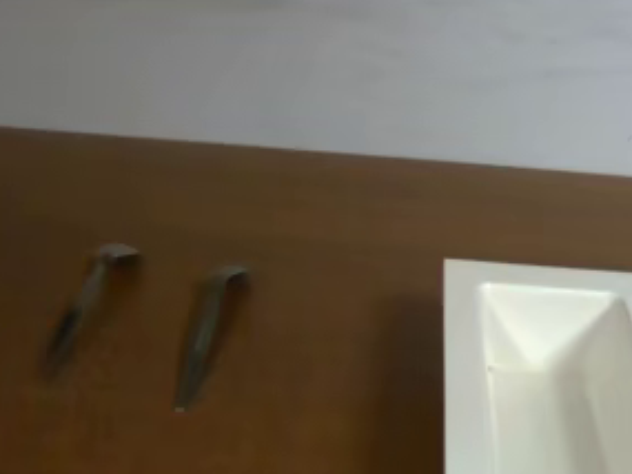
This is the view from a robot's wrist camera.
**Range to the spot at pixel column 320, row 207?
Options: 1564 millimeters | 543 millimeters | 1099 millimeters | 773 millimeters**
543 millimeters

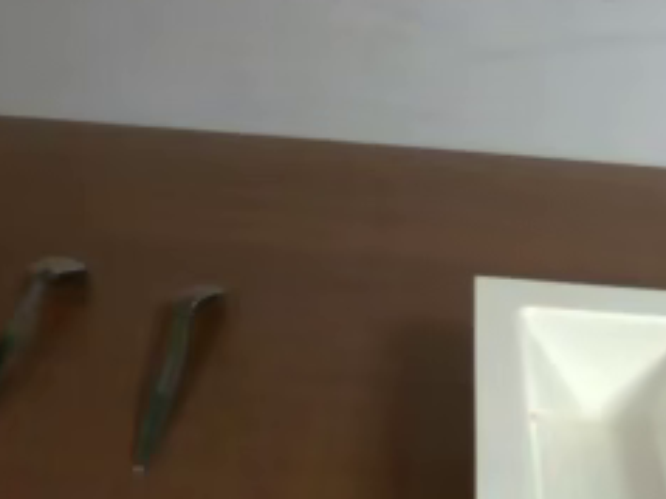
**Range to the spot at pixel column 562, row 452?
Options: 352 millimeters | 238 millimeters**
352 millimeters

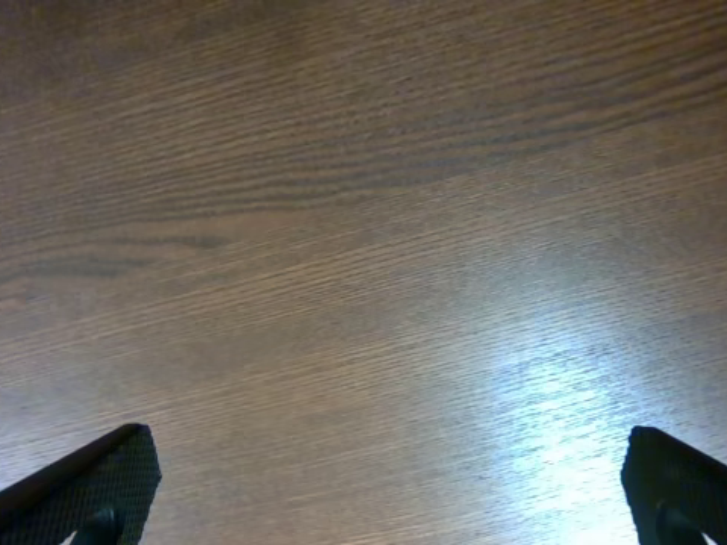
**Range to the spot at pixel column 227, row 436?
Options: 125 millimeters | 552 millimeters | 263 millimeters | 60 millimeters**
263 millimeters

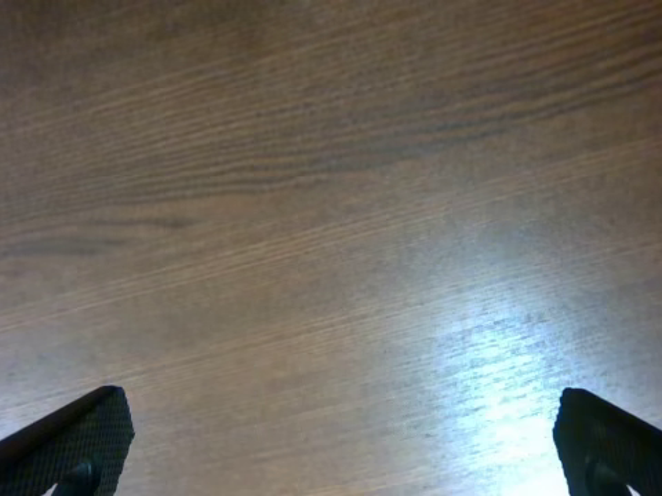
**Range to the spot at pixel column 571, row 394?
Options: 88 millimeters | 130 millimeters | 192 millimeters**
88 millimeters

